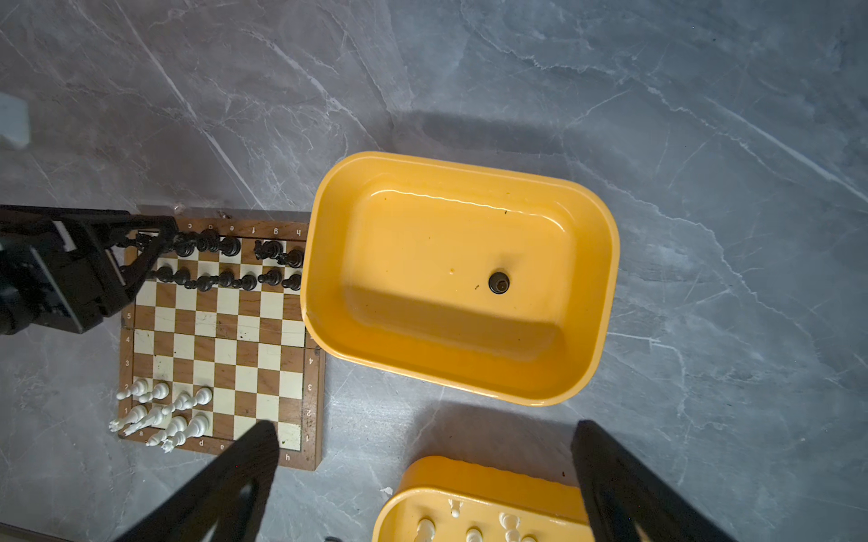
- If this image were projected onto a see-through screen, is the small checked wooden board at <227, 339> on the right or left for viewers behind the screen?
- right
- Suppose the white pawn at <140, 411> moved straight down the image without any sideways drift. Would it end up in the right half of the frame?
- no
